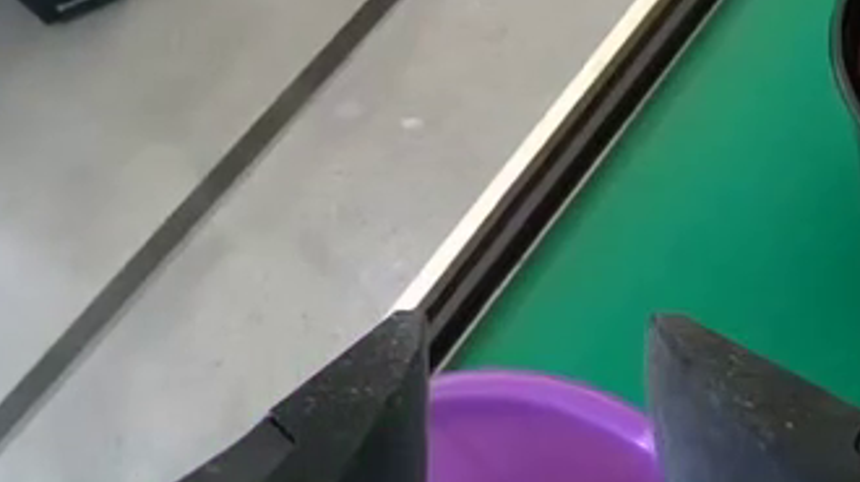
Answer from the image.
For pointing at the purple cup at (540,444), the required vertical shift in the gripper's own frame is down.
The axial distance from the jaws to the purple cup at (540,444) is 13.2 cm.
